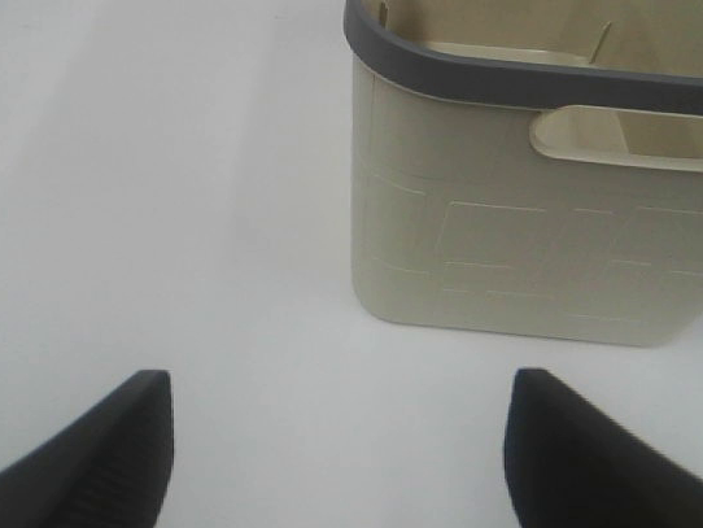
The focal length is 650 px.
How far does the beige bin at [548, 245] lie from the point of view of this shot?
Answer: Estimated at 32.8cm.
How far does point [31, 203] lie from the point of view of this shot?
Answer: Estimated at 45.5cm.
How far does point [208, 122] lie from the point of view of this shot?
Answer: Estimated at 52.1cm.
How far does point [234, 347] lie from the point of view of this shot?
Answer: Estimated at 40.1cm.
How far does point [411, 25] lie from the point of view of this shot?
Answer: Estimated at 59.6cm.
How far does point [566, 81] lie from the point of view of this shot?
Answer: Estimated at 24.2cm.
